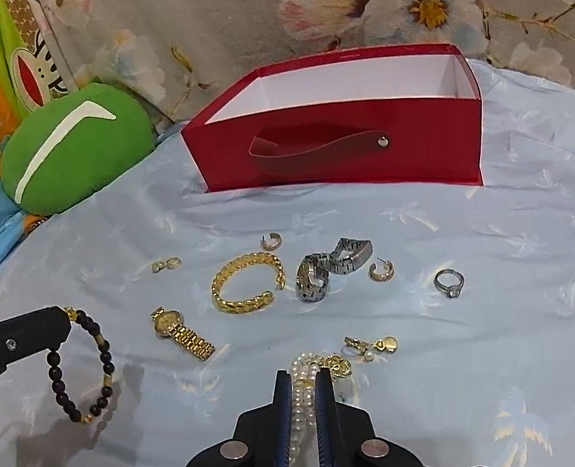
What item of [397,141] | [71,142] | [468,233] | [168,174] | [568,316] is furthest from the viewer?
[71,142]

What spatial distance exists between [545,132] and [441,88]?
0.570 ft

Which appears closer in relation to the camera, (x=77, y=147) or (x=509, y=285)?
(x=509, y=285)

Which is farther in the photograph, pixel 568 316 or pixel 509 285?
pixel 509 285

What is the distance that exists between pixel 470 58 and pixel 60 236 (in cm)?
77.2

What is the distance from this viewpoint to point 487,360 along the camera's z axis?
0.159m

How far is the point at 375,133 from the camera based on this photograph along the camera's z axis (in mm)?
316

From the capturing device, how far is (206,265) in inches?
11.84

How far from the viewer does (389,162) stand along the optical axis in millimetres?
333

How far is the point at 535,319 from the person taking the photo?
6.71 inches

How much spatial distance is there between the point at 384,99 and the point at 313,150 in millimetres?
83

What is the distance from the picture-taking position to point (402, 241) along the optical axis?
261 millimetres

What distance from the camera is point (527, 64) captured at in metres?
0.477

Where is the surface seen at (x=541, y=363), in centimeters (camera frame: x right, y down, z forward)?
(14.2, 6.6, 14.6)

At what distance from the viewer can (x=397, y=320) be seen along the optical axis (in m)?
0.201

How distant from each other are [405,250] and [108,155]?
61.9 cm

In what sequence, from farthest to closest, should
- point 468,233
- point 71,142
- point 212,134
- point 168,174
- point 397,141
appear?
point 71,142 → point 168,174 → point 212,134 → point 397,141 → point 468,233

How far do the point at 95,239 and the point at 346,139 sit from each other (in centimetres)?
34.8

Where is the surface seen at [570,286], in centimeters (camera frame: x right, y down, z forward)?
(19.5, 2.7, 18.1)

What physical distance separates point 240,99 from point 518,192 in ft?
1.324

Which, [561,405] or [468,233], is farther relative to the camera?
[468,233]

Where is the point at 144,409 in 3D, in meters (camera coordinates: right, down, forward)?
(-0.093, 0.108, 0.188)

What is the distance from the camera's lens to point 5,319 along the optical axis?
1.110 ft
